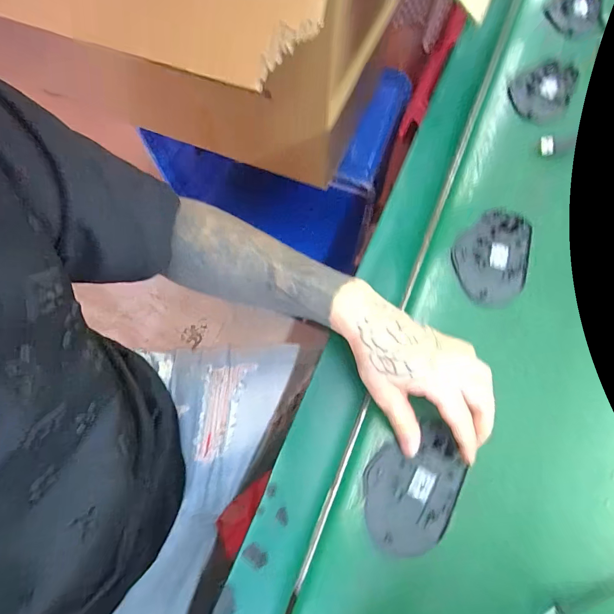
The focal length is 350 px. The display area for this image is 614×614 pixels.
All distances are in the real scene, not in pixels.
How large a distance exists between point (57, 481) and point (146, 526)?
0.556 feet

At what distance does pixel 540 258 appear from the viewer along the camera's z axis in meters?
0.370

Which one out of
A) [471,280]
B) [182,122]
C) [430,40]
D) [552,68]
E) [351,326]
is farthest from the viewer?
[430,40]

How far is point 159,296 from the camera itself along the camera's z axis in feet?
4.021

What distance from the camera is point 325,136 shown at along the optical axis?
60.0 centimetres

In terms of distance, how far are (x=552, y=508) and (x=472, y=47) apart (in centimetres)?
55.4

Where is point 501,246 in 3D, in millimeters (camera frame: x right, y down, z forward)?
(208, -65, 376)

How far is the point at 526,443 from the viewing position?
0.325m

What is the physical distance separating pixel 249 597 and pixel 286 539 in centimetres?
4.9

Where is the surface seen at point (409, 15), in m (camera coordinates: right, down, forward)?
(0.326, -0.928, 1.122)

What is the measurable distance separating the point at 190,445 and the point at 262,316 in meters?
0.767

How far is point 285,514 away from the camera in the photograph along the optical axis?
289mm

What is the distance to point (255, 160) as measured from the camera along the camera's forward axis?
28.36 inches

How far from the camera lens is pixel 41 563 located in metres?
0.243

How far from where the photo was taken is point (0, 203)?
0.160 meters

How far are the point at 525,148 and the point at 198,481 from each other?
0.572 metres

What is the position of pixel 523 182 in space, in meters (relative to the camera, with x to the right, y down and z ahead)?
(0.246, -0.141, 0.402)

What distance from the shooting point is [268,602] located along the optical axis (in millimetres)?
270

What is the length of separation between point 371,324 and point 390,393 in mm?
57

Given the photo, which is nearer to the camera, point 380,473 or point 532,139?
point 380,473

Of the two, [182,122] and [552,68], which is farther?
[182,122]

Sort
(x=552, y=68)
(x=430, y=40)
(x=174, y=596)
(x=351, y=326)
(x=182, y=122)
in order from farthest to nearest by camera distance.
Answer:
(x=430, y=40)
(x=182, y=122)
(x=552, y=68)
(x=174, y=596)
(x=351, y=326)

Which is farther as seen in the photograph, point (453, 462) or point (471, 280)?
point (471, 280)
